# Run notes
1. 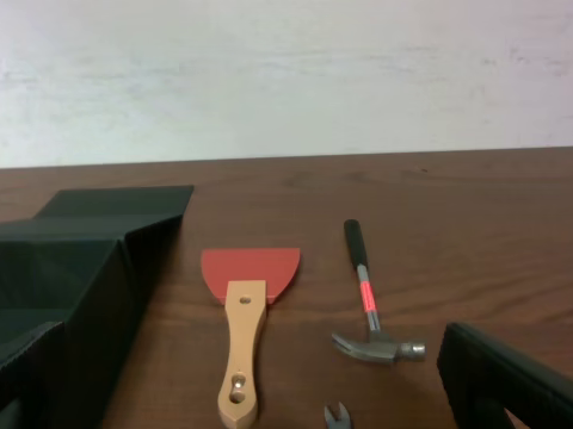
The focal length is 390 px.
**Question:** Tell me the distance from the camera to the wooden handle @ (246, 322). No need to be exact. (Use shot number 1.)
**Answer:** 30 centimeters.

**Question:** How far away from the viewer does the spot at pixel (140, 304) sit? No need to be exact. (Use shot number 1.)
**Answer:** 32 centimeters.

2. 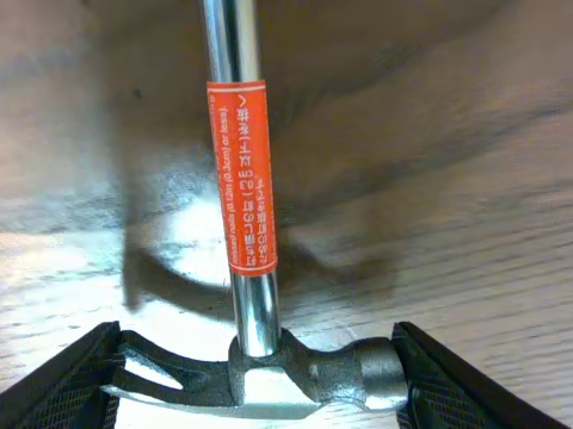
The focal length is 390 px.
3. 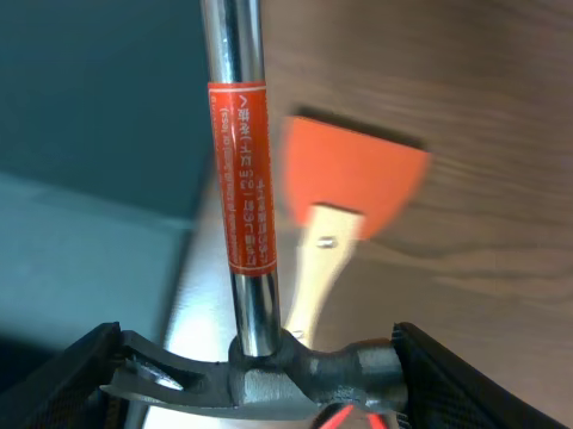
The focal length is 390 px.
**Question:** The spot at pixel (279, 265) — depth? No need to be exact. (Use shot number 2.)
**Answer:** 10 centimeters.

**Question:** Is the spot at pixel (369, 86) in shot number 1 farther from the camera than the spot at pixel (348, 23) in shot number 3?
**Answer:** Yes.

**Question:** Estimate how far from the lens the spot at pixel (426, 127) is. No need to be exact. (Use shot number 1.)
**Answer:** 59 centimeters.

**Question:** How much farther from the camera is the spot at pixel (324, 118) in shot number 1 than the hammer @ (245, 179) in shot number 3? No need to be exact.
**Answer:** 51 centimeters.

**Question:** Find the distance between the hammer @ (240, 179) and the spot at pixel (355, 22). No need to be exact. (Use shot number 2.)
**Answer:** 4 centimeters.

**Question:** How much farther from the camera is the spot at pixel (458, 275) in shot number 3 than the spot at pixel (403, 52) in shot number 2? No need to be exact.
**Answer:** 23 centimeters.

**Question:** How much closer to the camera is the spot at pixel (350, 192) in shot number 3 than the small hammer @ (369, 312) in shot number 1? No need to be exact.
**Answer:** 5 centimeters.

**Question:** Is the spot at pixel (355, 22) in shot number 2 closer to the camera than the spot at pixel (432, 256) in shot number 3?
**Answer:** Yes.

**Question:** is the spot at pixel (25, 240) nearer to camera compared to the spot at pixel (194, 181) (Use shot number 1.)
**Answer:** Yes.

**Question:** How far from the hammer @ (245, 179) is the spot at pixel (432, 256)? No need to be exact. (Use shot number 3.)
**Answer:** 27 centimeters.

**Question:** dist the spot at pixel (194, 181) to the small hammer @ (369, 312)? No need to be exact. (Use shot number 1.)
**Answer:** 32 centimeters.

